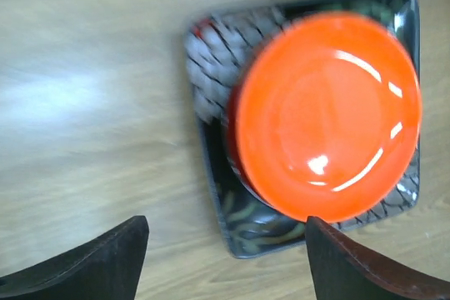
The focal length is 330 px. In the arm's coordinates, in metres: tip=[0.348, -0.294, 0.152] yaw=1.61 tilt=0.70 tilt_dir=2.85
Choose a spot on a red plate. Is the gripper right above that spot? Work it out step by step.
Red plate: at (240, 137)
Going straight down, the gripper lands at: (189, 172)
Gap right in the image ~ 0.027 m
Gap up in the image ~ 0.032 m
Image right, in the arm's axes = (cos(yaw), sin(yaw)) = (cos(1.61), sin(1.61)) = (-0.039, 0.999)
Image up, in the arm's axes = (-sin(yaw), cos(yaw)) = (-0.999, -0.039)
Move = gap right * image right + gap up * image up = 0.027 * (-0.039, 0.999) + 0.032 * (-0.999, -0.039) = (-0.033, 0.026) m
Target = tip + move = (0.348, -0.294) + (-0.033, 0.026) = (0.315, -0.268) m
Length of the move = sqrt((-0.033)**2 + 0.026**2) = 0.042 m
Lined up (within 0.02 m)? 0.042 >= 0.02, so no
